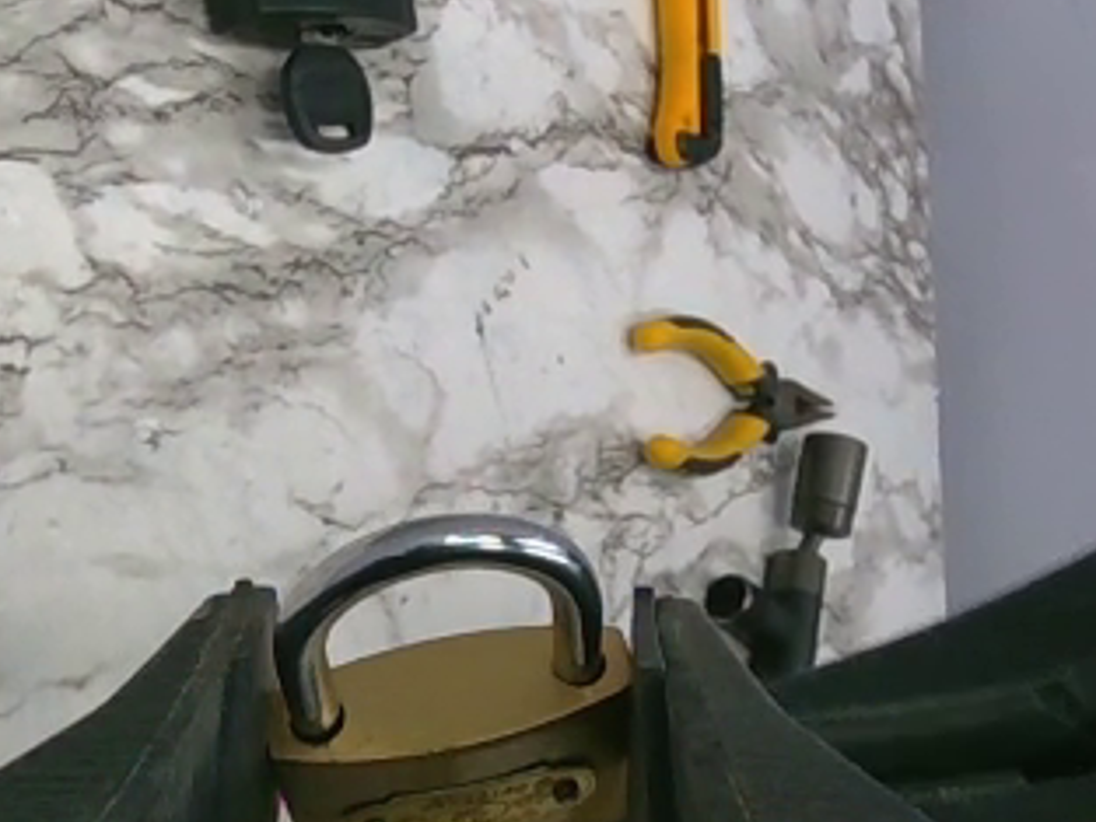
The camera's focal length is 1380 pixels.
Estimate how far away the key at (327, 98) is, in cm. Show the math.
True span ≈ 2.7 cm
Edge pixels: (327, 47), (327, 152)
Span in the image = 152 - 47 = 105 px
Depth = focal length · true span / span in the image = 1380 · 2.7 / 105 = 35.5 cm
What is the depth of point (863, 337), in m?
0.68
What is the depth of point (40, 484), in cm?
30.7
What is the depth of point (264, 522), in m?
0.36
